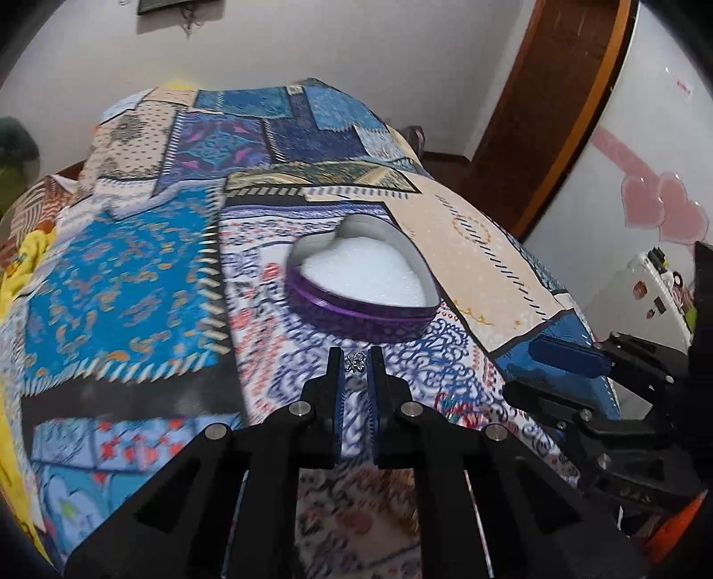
the small silver charm located at (355,362) z-depth = 159 mm
distance camera to the open heart tin located at (357,312) = 152 mm
closest between the spot at (525,169) and the spot at (286,330) = the spot at (286,330)
the spot at (429,428) depth (from camera) = 69 mm
